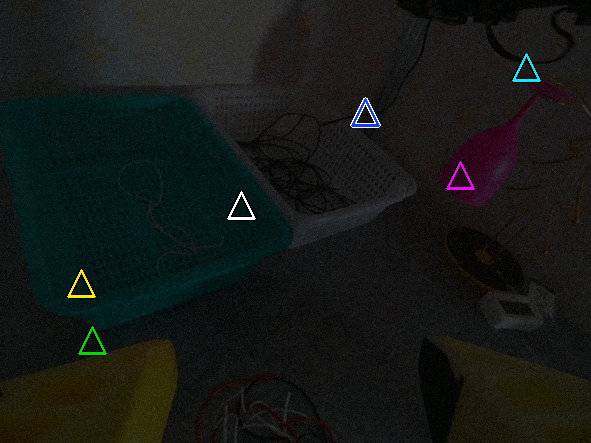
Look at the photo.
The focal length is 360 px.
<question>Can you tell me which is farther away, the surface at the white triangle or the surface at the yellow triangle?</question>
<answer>The surface at the white triangle.</answer>
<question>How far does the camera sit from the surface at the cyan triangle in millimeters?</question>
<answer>646 mm.</answer>
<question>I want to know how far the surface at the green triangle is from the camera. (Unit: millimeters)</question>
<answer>384 mm.</answer>
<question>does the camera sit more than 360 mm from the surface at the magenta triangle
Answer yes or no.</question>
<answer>Yes.</answer>
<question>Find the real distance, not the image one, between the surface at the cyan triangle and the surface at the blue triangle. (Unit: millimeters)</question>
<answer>364 mm.</answer>
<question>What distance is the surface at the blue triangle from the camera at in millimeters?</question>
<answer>925 mm.</answer>
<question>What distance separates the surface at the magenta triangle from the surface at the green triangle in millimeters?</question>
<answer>507 mm.</answer>
